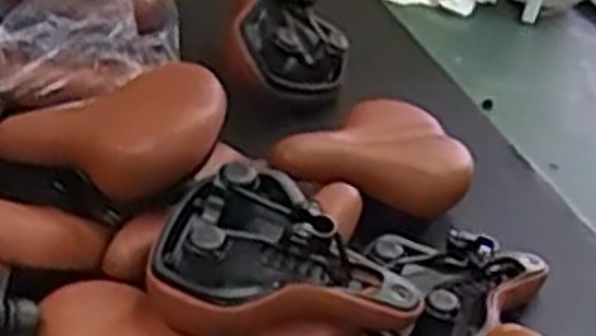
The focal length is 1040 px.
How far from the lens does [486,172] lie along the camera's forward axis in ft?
4.509

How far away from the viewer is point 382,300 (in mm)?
953

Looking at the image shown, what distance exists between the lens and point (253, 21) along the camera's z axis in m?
1.395

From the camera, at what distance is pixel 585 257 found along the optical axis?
1218mm

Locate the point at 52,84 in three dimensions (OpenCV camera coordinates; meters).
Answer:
(-0.289, -0.099, 1.249)

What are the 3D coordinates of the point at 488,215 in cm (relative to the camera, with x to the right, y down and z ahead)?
(24.7, 6.1, 134.2)

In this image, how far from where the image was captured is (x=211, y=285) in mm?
915

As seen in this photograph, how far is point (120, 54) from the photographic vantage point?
4.094 feet

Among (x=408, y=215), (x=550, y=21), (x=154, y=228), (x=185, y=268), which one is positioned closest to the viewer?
(x=185, y=268)

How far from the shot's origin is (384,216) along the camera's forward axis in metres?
1.215

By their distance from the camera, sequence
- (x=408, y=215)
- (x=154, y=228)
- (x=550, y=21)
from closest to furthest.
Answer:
(x=154, y=228)
(x=408, y=215)
(x=550, y=21)

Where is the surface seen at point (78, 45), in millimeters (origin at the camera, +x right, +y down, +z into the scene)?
(-259, -145, 1253)

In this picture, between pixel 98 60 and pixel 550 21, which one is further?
pixel 550 21

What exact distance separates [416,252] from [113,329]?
33.4cm

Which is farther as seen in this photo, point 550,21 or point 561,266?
point 550,21

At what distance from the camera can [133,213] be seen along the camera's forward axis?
1095 mm

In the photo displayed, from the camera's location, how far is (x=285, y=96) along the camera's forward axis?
4.503 ft

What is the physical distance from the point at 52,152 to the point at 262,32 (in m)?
0.357

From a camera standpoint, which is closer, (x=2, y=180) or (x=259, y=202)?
(x=259, y=202)

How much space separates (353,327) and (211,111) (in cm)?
25.5

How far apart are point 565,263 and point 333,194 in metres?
0.297

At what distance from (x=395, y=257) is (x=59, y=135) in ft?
1.276

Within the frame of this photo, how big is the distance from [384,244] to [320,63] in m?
0.413
